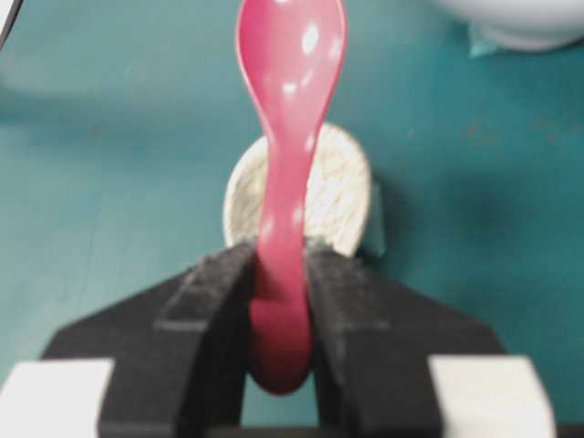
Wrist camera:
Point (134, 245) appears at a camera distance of 0.28 meters.
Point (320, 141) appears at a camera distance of 0.25 meters.
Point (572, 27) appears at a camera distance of 0.23 meters.
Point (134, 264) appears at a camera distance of 0.28 meters.
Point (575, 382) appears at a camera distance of 0.21 meters.
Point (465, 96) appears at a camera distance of 0.28 meters.
